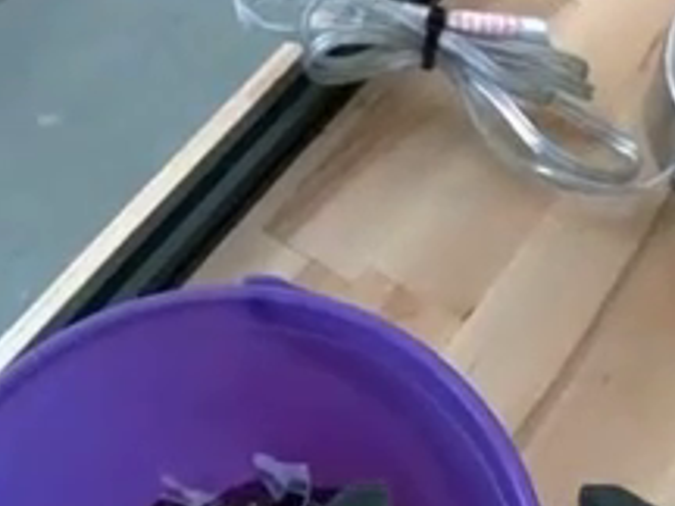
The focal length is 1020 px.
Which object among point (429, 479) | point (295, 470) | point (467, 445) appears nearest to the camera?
point (467, 445)

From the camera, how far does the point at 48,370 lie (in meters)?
0.244

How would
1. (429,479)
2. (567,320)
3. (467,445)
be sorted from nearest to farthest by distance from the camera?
(467,445), (429,479), (567,320)

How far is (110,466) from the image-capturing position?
27.7 centimetres

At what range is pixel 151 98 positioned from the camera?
5.082 feet

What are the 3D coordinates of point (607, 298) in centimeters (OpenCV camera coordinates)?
(10.0, 1.7, 36.7)

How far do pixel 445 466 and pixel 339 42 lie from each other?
0.192 m

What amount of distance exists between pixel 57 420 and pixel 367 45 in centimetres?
20.1

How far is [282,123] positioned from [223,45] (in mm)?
1230

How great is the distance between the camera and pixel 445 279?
0.377 metres

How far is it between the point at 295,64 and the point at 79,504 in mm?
209

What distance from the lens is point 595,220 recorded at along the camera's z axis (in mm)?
386

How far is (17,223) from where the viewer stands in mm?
1448

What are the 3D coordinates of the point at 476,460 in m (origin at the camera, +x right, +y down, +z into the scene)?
(0.033, 0.049, 0.234)

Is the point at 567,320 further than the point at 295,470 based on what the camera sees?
Yes

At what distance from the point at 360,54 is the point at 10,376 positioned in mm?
207

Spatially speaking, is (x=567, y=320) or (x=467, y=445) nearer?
(x=467, y=445)

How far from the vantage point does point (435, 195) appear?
39.8 cm

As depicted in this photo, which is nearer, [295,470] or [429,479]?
[429,479]

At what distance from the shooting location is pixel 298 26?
0.394 metres

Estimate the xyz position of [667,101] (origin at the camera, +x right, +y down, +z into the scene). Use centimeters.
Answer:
(12.5, -5.7, 38.2)

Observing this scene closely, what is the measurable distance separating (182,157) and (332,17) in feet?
0.256

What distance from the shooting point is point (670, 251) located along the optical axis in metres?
0.376
